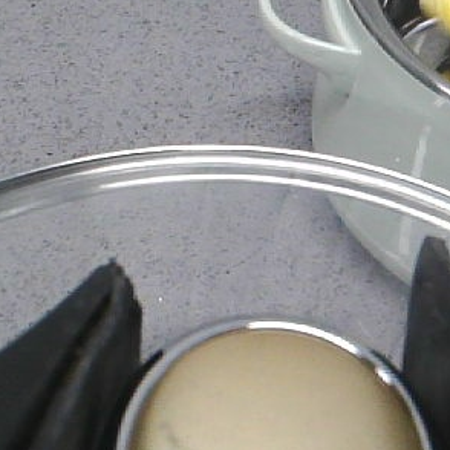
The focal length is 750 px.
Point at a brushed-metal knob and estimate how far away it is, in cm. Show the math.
Position in the image: (277, 444)
Opposite edges: (117, 438), (429, 438)
Apparent span = 429 - 117 = 312 px
True span ~ 4.0 cm
Distance = focal length * true span / apparent span = 750 * 4.0 / 312 = 9.6 cm
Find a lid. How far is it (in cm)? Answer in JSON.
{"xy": [257, 282], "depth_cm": 37.0}
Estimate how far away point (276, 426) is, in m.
0.095
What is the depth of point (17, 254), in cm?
37.6
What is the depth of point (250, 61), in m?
0.488
